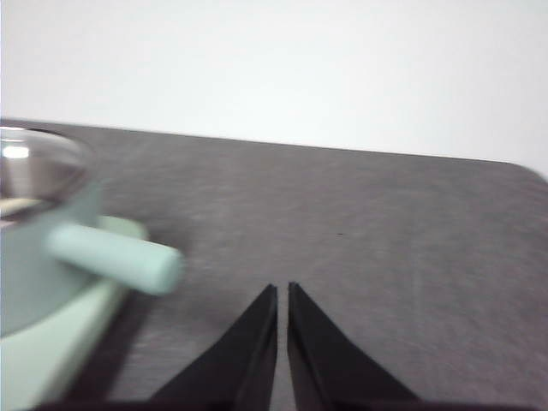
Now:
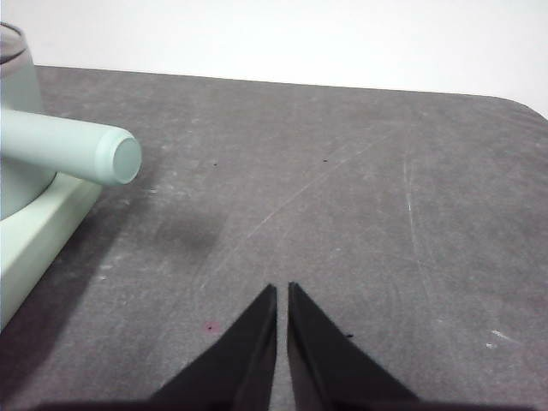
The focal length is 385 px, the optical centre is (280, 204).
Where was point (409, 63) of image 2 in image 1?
[425, 131]
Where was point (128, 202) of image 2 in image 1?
hidden
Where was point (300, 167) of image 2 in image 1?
[316, 240]
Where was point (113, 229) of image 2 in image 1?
[149, 304]
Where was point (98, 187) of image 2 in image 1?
hidden
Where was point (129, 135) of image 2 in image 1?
[172, 253]
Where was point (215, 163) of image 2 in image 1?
[239, 235]
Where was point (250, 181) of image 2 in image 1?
[270, 255]
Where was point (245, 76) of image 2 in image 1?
[270, 139]
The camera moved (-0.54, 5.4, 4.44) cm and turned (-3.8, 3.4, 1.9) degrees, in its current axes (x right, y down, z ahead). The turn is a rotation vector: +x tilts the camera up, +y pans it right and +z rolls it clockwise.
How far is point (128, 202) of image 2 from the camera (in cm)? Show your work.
Match in image 1: hidden, so can't triangulate
Depth by eye ≈ 35.3 cm
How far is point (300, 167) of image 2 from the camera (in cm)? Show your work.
Match in image 1: (316, 240)
Lens distortion: small
Without the rotation = (316, 240) rotated by (3.8, -3.4, -1.9) degrees = (294, 213)
Parallax in y = 213 - 167 = 46 px
Pixels from centre = 213 - 204 = 9 px
Depth = (focal length · move down - pixels from centre · move ahead) / parallax = (385 · 5.4 - 9 · 4.44) / 46 = (2079 - 39.96) / 46 = 2039.04 / 46 = 44.3 cm
